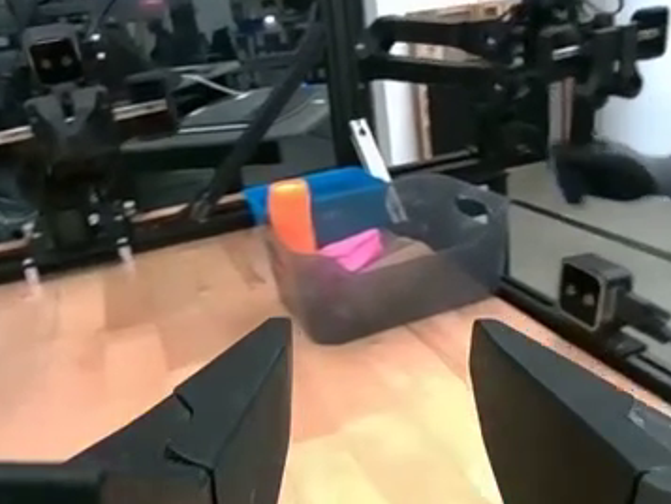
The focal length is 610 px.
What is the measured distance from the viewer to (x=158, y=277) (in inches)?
23.60

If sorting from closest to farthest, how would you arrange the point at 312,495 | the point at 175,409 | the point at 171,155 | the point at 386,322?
1. the point at 175,409
2. the point at 312,495
3. the point at 386,322
4. the point at 171,155

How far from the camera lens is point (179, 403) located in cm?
7.2

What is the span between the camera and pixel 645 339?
1.372 ft

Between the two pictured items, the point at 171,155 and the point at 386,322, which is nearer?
the point at 386,322

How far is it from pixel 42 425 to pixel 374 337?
23.8 centimetres

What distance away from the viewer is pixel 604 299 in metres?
0.41

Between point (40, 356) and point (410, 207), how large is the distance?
342 mm

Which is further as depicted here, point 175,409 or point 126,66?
point 126,66

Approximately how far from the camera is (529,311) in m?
0.48

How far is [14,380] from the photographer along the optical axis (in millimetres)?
448

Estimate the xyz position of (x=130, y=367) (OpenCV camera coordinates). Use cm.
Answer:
(-15.2, 8.5, 44.8)

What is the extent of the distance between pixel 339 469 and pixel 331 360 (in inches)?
4.36

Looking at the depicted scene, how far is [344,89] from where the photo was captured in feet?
2.27

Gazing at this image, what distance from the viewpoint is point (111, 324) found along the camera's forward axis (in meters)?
0.52

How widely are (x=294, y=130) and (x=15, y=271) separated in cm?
36.2

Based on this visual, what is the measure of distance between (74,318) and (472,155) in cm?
49.2

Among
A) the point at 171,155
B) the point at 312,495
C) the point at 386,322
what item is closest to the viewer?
the point at 312,495

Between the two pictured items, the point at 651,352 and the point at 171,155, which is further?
the point at 171,155

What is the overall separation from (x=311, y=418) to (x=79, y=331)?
0.24 m

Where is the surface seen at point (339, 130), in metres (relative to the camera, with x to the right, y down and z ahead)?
(0.004, -0.142, 0.710)

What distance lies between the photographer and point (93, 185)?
0.63 meters

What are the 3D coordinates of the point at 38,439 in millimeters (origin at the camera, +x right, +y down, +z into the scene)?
(-190, 120, 385)
